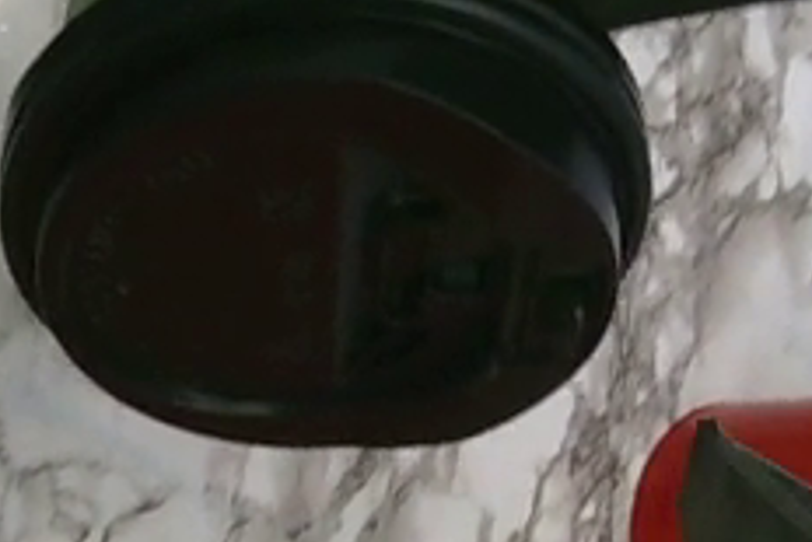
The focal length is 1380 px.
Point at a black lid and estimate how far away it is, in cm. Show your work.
Location: (327, 176)
Edge pixels: (1, 192), (645, 192)
Apparent span = 645 - 1 = 644 px
Physical span ≈ 8.5 cm
Depth = focal length × physical span / apparent span = 1380 × 8.5 / 644 = 18.2 cm
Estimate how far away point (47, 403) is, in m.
0.384
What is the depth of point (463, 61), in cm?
16.3
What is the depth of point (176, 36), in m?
0.163
